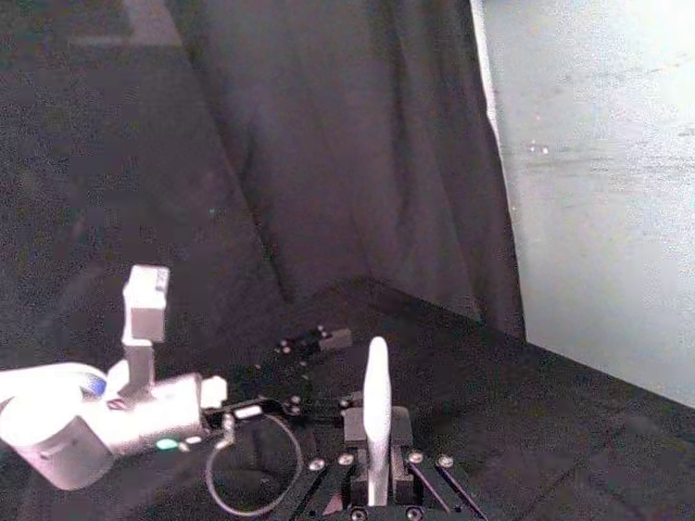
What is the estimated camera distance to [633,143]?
2.092 ft

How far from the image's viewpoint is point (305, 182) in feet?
2.743

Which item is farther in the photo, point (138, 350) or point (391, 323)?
point (391, 323)

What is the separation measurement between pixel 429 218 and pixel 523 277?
0.247 meters

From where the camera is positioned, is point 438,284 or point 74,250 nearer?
point 74,250

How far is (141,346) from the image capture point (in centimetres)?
30.9

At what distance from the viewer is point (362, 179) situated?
86.0 centimetres

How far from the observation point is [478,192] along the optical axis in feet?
2.819

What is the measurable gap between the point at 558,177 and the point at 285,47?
0.540m

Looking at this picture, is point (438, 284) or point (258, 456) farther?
point (438, 284)

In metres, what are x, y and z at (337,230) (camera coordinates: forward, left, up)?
(0.887, 0.020, 0.064)

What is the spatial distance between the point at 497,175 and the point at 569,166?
135 millimetres

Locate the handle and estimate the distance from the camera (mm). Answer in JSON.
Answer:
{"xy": [375, 399], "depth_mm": 146}

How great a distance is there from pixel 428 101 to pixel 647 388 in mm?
665

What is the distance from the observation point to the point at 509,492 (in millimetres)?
375

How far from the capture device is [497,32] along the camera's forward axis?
759 millimetres

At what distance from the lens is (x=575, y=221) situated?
771mm

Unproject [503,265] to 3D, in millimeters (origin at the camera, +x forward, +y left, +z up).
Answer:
(897, -329, -8)
